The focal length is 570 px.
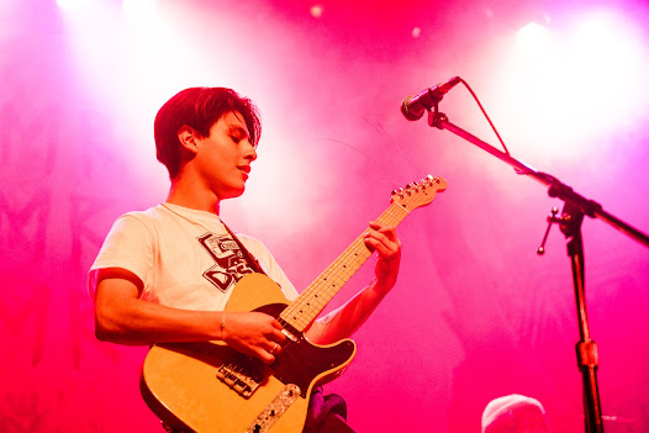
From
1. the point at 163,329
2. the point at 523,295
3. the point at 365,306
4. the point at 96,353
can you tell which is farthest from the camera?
the point at 523,295

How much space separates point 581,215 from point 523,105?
2.50m

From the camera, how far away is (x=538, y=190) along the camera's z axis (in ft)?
13.4

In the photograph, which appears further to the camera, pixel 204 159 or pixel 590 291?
pixel 590 291

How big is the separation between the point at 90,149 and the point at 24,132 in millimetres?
384

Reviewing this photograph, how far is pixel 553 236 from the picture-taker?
3963mm

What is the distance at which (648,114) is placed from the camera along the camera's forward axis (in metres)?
4.31

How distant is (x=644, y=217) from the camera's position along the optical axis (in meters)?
4.08

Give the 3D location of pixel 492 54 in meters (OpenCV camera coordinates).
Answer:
(1.30, -1.24, 4.36)

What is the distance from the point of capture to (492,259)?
3834 mm

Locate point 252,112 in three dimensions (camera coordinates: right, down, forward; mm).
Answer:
(-362, -521, 2878)

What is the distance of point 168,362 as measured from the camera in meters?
1.91

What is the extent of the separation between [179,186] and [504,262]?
2288 mm

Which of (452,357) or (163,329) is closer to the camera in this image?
(163,329)

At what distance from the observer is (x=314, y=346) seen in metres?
2.07

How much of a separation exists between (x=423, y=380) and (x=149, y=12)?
3095 mm

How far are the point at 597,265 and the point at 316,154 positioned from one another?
2108 millimetres

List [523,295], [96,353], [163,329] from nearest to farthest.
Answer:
[163,329] → [96,353] → [523,295]

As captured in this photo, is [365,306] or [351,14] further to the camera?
[351,14]

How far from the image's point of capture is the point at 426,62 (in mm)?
4204

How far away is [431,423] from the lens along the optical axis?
11.4 ft

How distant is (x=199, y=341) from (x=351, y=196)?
6.60 feet

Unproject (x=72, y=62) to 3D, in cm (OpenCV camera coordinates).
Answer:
(-161, -99, 369)
